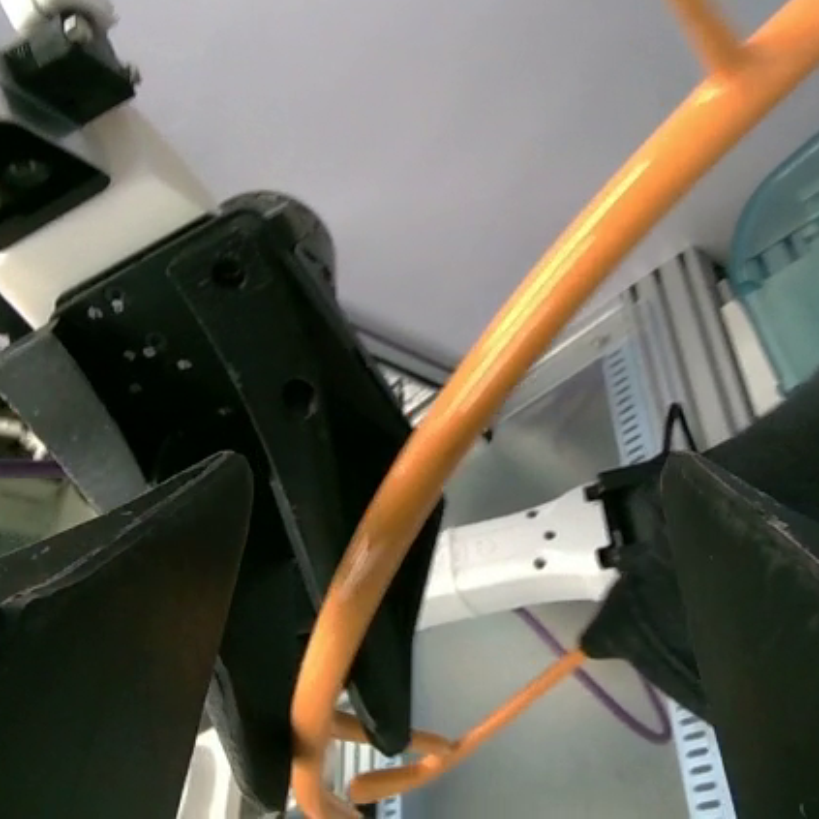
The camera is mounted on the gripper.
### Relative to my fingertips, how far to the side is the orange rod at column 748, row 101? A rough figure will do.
4 cm right

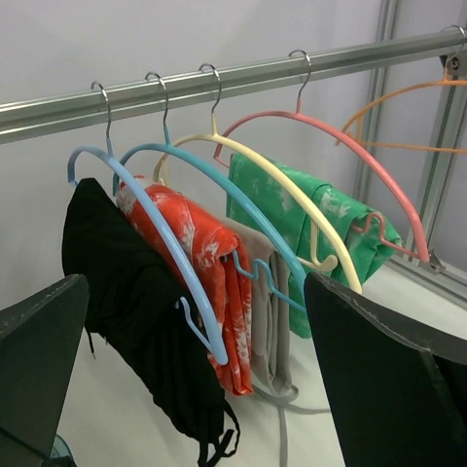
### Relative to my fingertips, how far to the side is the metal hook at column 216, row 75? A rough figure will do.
2 cm right

